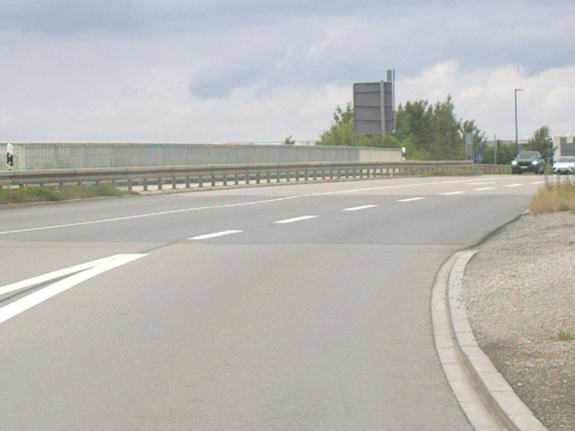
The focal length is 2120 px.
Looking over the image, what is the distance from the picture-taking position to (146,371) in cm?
1483

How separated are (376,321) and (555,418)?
6.90 m

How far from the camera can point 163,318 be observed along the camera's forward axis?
62.3ft

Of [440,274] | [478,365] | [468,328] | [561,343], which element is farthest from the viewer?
[440,274]

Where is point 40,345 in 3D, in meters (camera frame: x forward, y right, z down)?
(16.58, -1.93, 1.02)

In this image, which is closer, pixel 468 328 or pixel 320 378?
pixel 320 378

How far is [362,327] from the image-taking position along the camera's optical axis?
18285 millimetres

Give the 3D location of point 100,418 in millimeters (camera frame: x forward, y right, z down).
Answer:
(12245, -1077, 1170)

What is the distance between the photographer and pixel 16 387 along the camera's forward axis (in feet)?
45.6

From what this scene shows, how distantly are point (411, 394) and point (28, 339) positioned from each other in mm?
4553

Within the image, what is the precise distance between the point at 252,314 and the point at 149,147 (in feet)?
148

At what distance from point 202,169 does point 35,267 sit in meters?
33.8

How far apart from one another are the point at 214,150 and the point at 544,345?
54.9m

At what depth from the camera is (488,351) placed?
52.4ft

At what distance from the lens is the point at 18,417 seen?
12.4 metres

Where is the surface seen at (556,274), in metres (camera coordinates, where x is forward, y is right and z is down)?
(22.97, 2.88, 0.62)

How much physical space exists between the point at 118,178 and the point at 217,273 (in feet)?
92.0

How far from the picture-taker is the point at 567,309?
18.9m

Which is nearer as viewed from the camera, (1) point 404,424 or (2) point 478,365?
(1) point 404,424

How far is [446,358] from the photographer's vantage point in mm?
15863

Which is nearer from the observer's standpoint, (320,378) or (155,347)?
(320,378)

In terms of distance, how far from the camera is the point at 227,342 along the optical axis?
16894 millimetres

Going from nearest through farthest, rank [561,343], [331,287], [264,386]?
[264,386] → [561,343] → [331,287]
